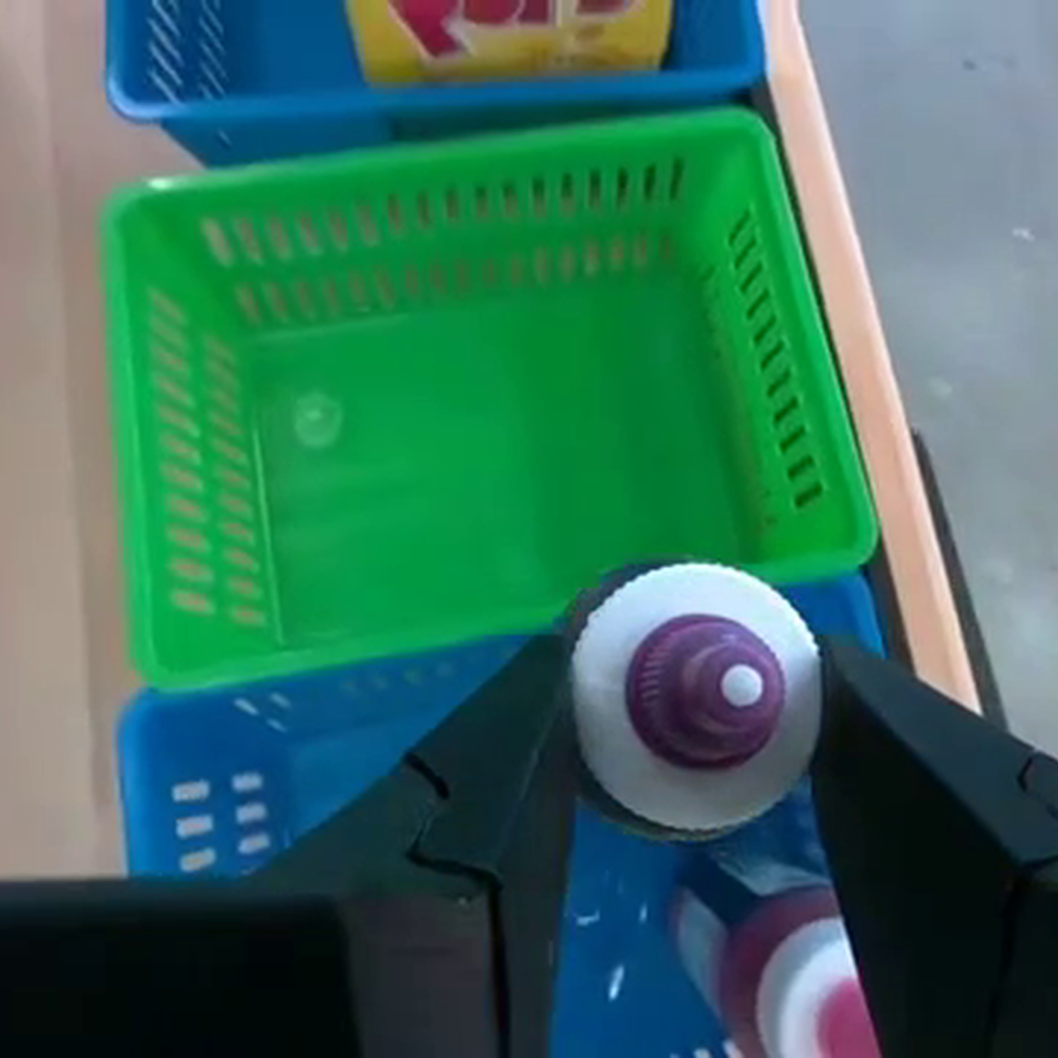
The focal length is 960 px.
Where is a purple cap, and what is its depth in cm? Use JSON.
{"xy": [703, 692], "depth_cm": 9.1}
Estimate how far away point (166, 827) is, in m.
0.183
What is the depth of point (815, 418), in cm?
21.4
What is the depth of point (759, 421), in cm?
23.9
